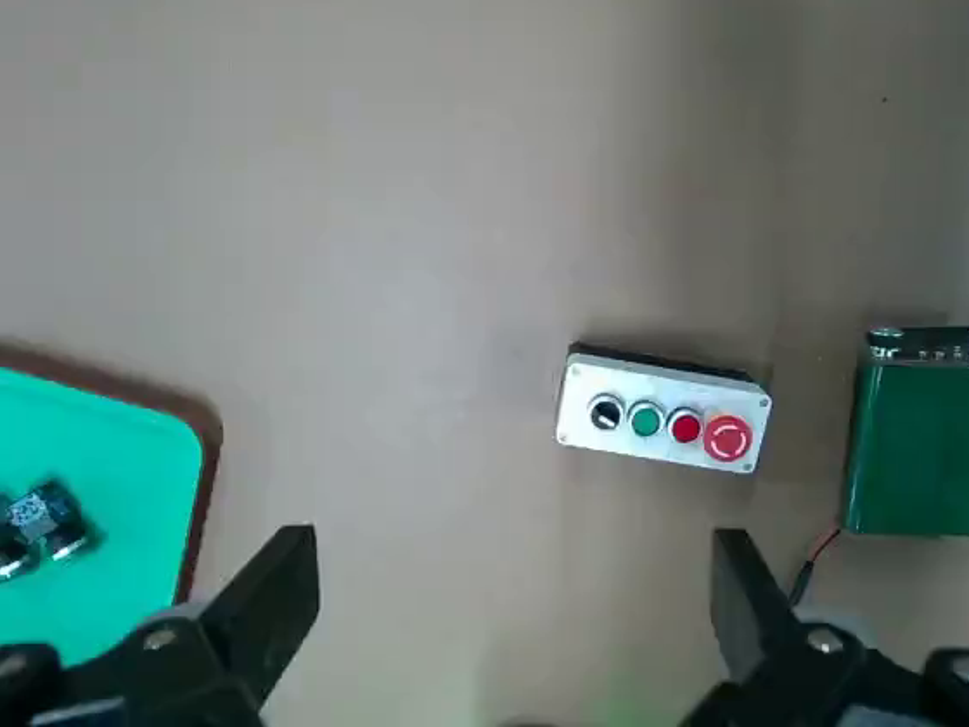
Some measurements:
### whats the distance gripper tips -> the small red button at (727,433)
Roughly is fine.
42 centimeters

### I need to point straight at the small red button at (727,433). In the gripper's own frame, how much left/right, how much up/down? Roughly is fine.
14 centimeters right, then 9 centimeters down

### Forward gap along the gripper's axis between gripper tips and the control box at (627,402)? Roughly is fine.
39 centimeters

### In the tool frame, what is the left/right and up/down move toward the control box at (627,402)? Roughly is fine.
6 centimeters right, then 7 centimeters down

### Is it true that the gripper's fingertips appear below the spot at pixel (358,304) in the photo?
yes

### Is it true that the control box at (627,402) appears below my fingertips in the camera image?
no

